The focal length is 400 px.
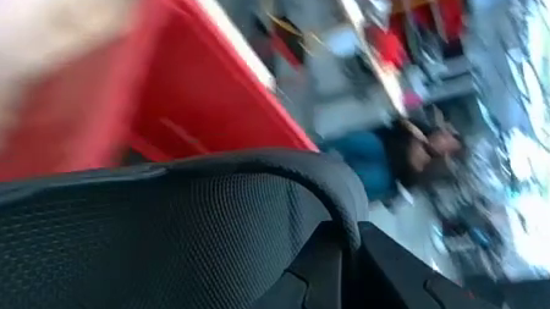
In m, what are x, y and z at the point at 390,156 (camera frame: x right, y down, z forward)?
(0.825, 0.018, 2.746)

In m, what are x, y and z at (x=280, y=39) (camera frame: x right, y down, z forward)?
(0.044, -0.772, 2.687)

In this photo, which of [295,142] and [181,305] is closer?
[181,305]

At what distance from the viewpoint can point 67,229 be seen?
122mm

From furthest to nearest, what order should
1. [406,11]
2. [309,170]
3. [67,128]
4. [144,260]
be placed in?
[406,11] > [67,128] > [144,260] > [309,170]

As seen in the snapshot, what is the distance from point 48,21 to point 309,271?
526 mm

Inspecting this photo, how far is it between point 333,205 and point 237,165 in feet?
0.098

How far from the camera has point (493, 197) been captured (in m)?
4.207

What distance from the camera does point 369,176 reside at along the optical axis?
2678 millimetres

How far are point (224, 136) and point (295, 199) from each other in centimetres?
41.4

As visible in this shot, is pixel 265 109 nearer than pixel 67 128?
No

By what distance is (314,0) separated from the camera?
2.829 meters

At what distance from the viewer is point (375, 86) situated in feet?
11.285

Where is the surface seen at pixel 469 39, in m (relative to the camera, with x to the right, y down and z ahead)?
(2.228, -1.313, 4.353)

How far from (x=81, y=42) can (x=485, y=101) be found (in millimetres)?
4657

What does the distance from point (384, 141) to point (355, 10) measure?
918mm

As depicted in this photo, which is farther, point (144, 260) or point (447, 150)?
point (447, 150)

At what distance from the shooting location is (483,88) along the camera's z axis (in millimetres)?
4325

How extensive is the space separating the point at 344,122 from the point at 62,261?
3892 millimetres

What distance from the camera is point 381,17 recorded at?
270.5 centimetres

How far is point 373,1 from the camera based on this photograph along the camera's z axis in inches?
105.46

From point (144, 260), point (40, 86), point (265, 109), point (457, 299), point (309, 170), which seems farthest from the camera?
point (265, 109)

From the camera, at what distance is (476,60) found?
14.232ft
